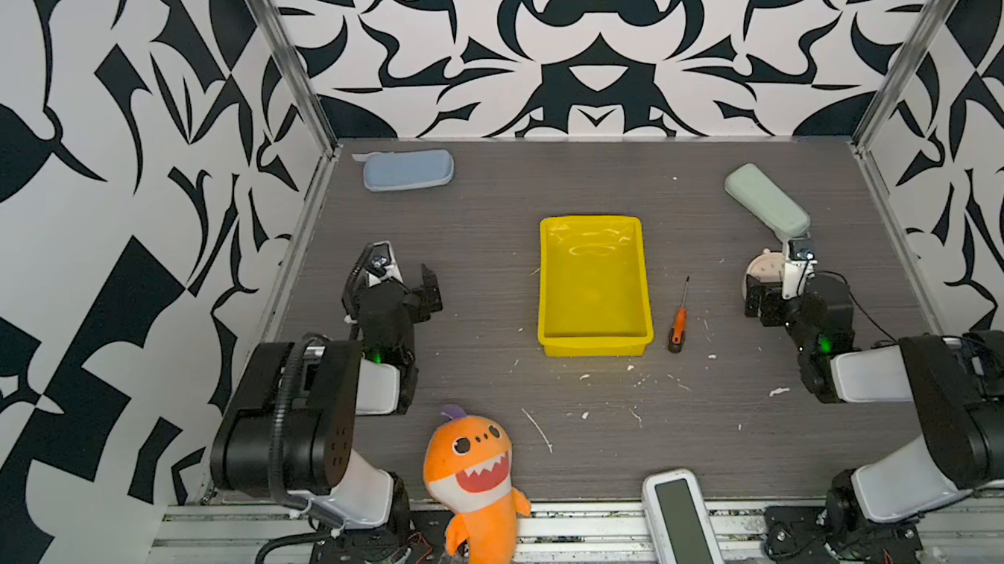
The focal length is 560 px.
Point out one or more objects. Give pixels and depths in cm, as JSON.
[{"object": "orange shark plush toy", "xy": [467, 460], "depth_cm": 74.2}, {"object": "yellow plastic bin", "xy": [594, 300], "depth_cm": 99.2}]
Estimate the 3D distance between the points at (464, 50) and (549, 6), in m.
0.194
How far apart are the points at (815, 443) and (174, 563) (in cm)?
89.4
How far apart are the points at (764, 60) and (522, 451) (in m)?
0.854
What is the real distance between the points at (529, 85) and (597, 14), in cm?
20.9
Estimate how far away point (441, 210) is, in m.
1.132
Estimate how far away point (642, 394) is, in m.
0.888
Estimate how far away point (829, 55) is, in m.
1.120
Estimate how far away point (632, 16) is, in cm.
105.7
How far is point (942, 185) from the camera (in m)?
1.016
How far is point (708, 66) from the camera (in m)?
1.150
